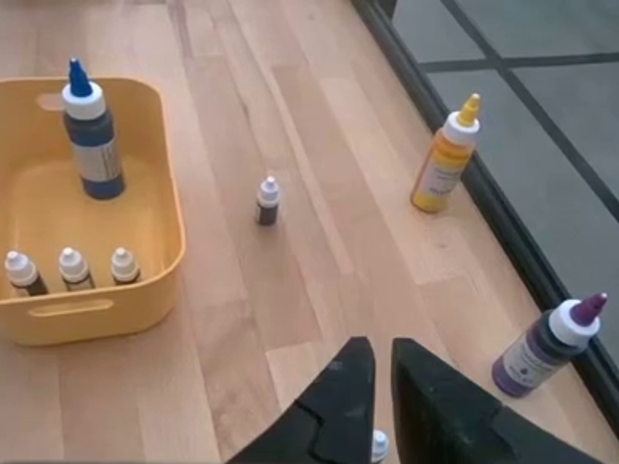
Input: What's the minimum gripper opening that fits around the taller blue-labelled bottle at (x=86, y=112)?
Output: Approx. 3.3cm.
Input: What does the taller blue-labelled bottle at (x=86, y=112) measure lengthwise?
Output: Approx. 11.4cm.
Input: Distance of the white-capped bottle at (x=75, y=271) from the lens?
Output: Approx. 35.6cm.
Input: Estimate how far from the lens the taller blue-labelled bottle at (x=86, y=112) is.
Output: Approx. 37.0cm.
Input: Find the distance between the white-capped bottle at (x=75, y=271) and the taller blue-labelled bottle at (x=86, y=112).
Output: Approx. 11.6cm.
